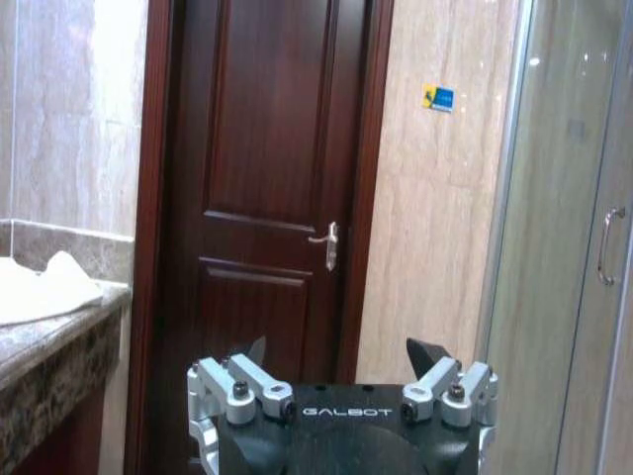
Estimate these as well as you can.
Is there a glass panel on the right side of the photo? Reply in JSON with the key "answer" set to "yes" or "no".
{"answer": "yes"}
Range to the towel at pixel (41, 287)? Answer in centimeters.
82.3
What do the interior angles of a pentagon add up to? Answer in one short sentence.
The interior angles of a pentagon add up to 540 degrees.
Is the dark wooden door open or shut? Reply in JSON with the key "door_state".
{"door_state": "shut"}
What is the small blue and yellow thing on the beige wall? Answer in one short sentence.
It is a small sign or sticker.
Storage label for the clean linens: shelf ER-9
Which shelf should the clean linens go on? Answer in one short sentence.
The clean linens should go on shelf ER-9.
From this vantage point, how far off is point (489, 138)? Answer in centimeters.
128.1
